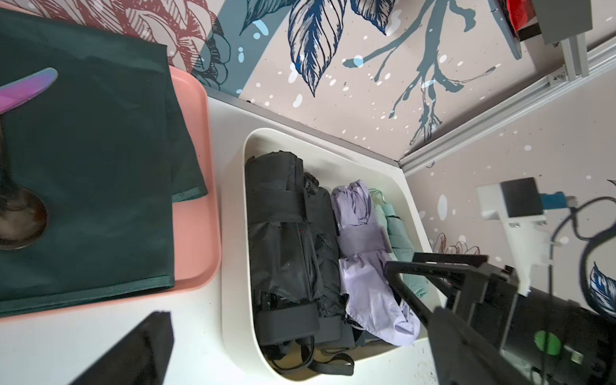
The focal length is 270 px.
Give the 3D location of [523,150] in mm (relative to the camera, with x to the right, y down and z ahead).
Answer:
(512, -95, 646)

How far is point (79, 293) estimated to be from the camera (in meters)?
0.214

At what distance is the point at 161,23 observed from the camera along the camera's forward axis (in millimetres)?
336

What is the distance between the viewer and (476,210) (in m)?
0.709

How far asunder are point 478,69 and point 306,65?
0.402m

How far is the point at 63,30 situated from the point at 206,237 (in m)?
0.251

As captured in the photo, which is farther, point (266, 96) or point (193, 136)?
point (266, 96)

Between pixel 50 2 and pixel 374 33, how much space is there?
44.1 cm

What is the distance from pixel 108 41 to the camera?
0.931 feet

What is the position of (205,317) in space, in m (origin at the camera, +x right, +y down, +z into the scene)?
(-0.104, 0.117, 0.281)

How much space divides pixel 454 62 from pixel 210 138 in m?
0.516

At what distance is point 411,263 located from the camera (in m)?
0.261

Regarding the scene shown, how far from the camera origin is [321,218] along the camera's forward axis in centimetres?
31.0

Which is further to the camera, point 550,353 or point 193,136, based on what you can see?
point 193,136

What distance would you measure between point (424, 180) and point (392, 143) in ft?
0.499

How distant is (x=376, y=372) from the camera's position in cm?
41.6

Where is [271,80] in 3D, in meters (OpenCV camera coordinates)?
(-0.066, -0.188, 0.465)

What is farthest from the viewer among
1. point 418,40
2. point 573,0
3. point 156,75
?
point 418,40

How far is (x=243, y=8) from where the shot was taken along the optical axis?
0.351m

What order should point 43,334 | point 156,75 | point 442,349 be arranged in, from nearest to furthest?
point 442,349, point 43,334, point 156,75

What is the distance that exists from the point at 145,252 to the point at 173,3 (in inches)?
11.27

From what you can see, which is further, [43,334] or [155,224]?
[155,224]

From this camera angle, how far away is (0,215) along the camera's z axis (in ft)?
0.629
